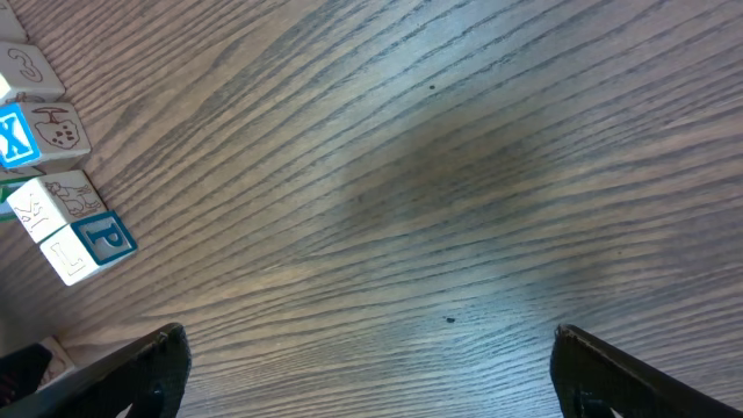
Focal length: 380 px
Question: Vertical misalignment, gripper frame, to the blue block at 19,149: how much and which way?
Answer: 0.6 inches up

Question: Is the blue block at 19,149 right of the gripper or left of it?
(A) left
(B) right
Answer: A

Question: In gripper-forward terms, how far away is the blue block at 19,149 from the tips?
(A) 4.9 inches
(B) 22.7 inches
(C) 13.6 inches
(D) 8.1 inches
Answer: A

